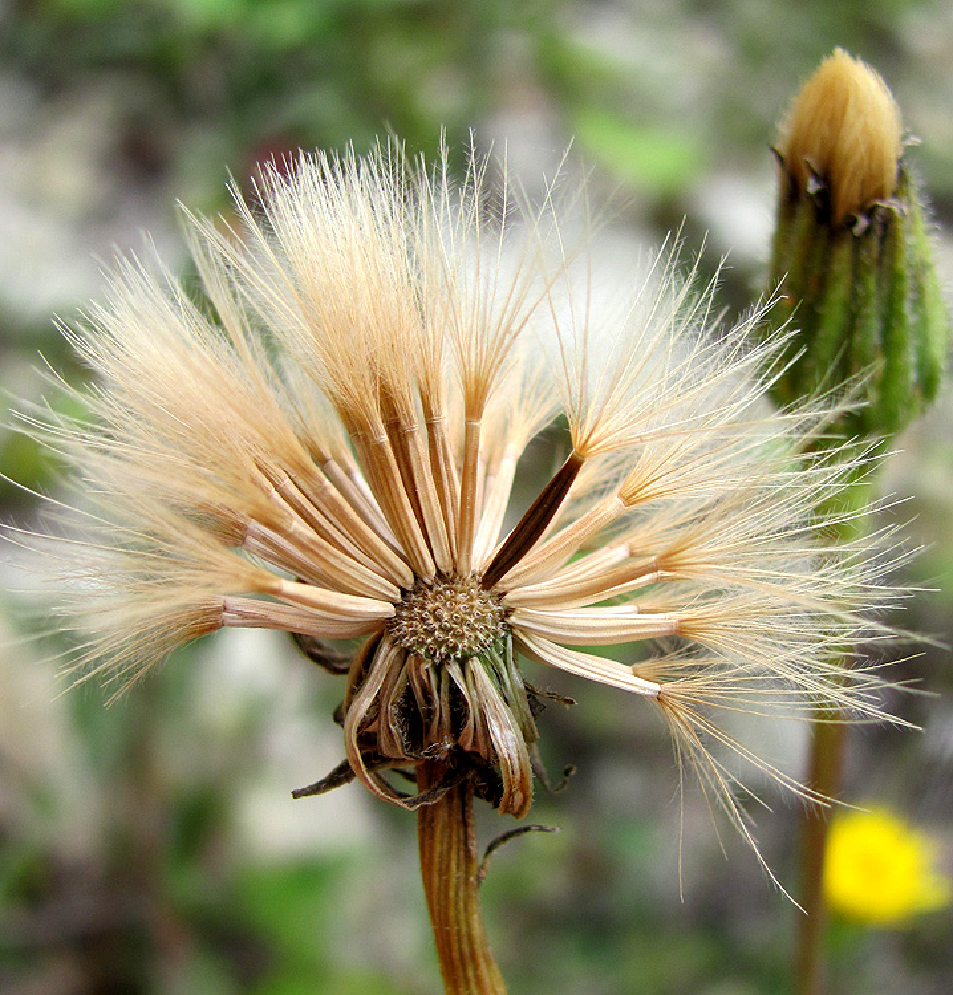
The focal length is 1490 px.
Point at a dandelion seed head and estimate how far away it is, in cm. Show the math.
Position in the image: (421, 462)
Opposite edges: (69, 336), (885, 601)
Apparent span = √((885 − 69)² + (601 − 336)²) = 858 px
Real span ≈ 3.5 cm
Depth = focal length × real span / apparent span = 1490 × 3.5 / 858 = 6.1 cm
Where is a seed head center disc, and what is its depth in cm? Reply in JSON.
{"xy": [449, 618], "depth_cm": 5.8}
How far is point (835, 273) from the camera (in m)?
0.067
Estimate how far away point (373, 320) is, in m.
0.060
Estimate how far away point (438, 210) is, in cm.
6.2
